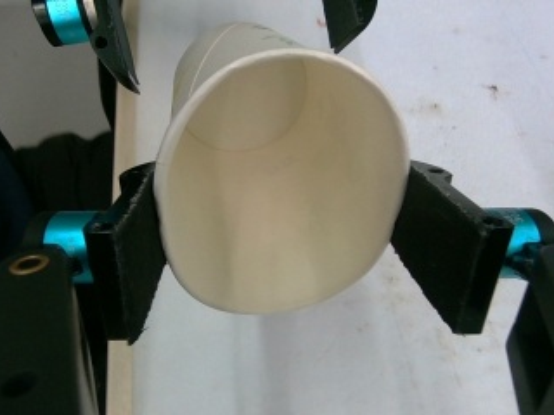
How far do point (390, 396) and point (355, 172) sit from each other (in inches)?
5.49

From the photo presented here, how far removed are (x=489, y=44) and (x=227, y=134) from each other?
26.5 cm

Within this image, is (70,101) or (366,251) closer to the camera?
(366,251)

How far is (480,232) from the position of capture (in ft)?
0.236

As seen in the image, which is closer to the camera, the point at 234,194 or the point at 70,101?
the point at 234,194

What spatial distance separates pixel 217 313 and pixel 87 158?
224mm

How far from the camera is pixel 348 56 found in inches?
11.37

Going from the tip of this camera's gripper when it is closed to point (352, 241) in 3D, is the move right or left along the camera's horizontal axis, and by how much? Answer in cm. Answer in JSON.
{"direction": "right", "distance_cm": 2.0}

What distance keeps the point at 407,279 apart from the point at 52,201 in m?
0.295

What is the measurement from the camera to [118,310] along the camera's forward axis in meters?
0.071

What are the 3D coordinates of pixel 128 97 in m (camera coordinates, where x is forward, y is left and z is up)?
(0.259, 0.105, 0.078)

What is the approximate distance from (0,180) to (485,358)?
0.354m

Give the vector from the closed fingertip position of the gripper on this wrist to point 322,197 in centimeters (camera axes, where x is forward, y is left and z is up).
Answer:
(0.4, -1.3, 0.9)

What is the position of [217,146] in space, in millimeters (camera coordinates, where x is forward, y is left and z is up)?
(145, 23, 24)

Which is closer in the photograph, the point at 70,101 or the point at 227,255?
the point at 227,255

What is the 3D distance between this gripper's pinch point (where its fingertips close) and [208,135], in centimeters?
5.2

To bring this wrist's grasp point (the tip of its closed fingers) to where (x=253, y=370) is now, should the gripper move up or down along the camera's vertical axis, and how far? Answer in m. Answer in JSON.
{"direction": "down", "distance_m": 0.077}

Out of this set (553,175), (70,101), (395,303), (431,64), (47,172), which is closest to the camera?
(395,303)

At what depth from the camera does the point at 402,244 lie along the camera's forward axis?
0.323ft

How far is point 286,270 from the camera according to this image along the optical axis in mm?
107

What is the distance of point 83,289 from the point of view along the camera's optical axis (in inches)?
2.75

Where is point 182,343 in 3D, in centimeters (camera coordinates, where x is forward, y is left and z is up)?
(19.4, 5.0, -7.1)

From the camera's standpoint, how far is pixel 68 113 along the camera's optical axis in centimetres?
99.4

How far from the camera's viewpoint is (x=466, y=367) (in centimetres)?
20.1

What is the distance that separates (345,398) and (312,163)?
129mm

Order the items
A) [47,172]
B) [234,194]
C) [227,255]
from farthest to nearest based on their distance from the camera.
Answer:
[47,172]
[234,194]
[227,255]

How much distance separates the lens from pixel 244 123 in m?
0.138
